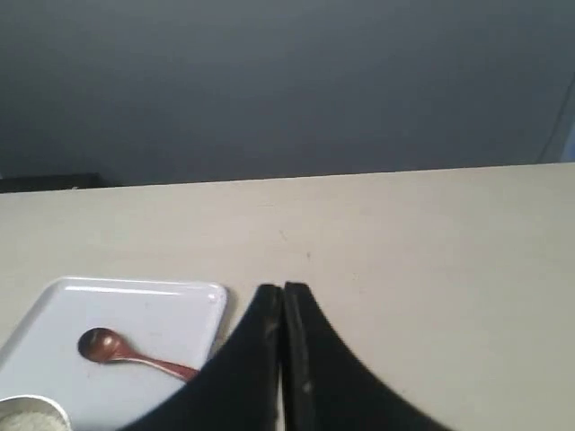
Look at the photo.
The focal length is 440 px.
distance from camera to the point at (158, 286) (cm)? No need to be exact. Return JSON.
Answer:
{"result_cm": 58}
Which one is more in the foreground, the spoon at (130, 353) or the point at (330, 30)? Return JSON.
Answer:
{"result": "spoon at (130, 353)"}
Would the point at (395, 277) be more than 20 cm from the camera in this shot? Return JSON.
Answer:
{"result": true}
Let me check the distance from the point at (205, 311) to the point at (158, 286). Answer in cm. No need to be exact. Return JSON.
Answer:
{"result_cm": 8}
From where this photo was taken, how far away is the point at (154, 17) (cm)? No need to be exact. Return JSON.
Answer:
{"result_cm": 81}
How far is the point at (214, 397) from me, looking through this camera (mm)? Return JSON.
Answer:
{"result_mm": 67}
